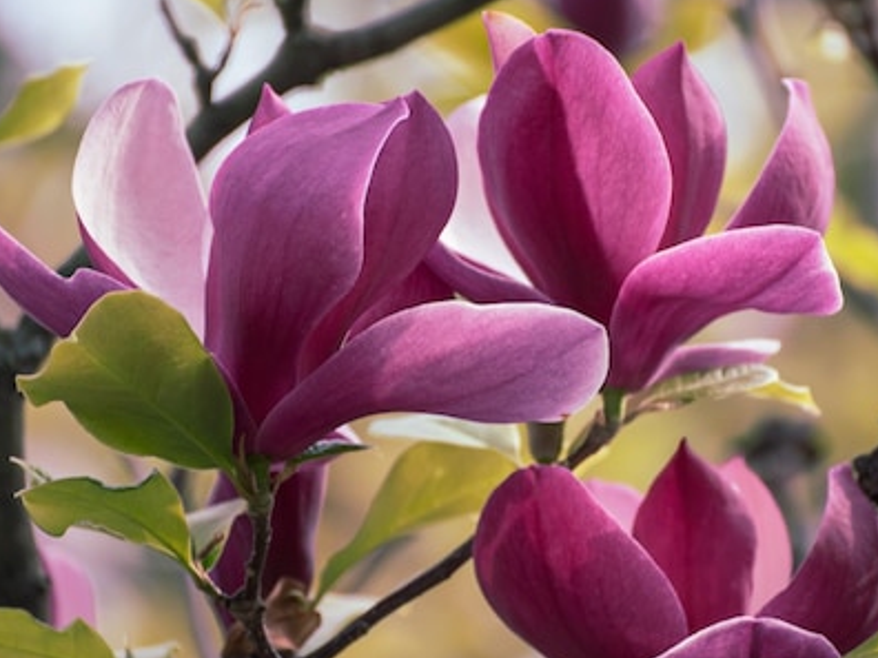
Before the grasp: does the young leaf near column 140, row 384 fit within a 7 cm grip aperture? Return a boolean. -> true
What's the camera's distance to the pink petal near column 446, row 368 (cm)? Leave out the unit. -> 61.0
